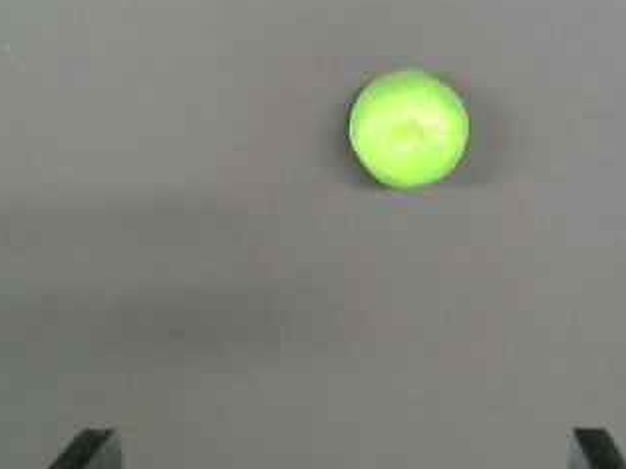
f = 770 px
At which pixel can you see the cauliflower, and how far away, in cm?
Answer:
There isn't a cauliflower in this view.
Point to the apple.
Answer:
408,128
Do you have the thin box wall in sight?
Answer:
No.
